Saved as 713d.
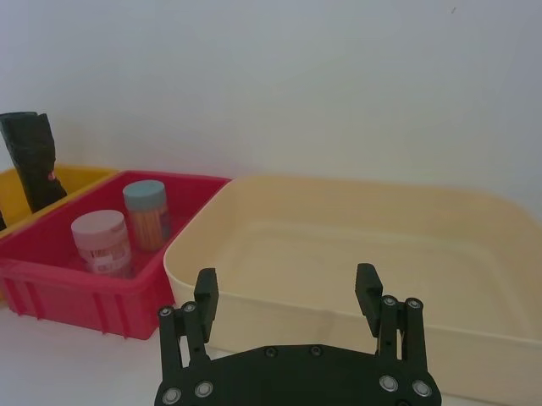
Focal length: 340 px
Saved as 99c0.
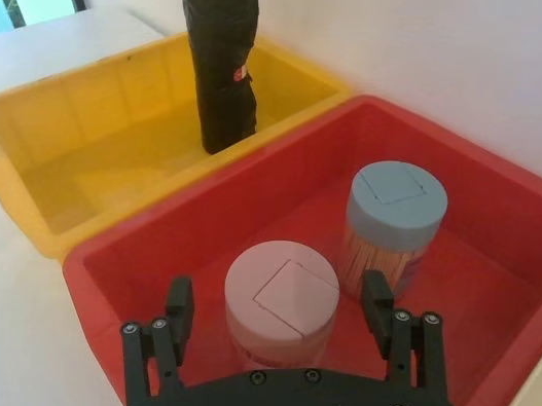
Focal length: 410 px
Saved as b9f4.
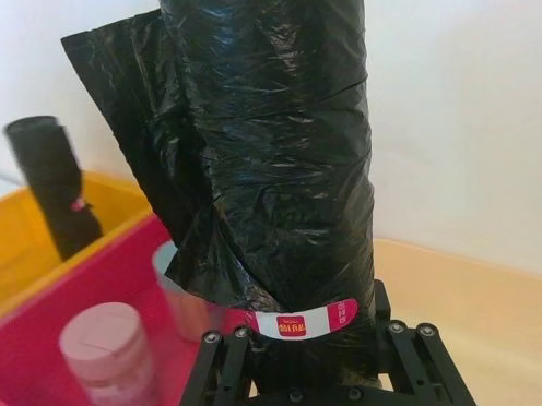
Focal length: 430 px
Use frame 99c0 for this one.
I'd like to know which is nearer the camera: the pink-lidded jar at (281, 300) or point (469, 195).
The pink-lidded jar at (281, 300).
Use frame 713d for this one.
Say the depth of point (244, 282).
381 mm.
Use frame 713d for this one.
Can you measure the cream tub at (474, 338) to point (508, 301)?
179 mm.
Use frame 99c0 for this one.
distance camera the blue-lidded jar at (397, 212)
206 mm.
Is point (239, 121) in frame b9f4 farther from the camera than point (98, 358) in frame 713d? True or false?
False.
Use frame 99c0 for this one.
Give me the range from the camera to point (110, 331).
174 mm.
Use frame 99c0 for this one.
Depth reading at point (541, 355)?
167 mm.
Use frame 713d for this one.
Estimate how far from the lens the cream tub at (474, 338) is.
212 mm.
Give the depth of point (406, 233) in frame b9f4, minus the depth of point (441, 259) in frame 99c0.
68 mm.
